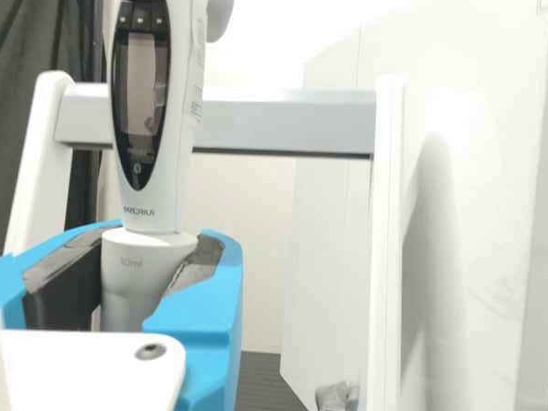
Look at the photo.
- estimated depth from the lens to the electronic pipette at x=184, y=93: 10.5 centimeters
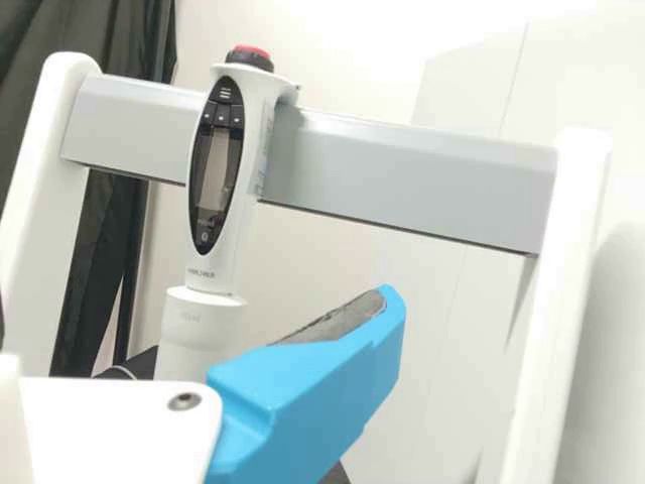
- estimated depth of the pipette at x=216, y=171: 20.6 centimeters
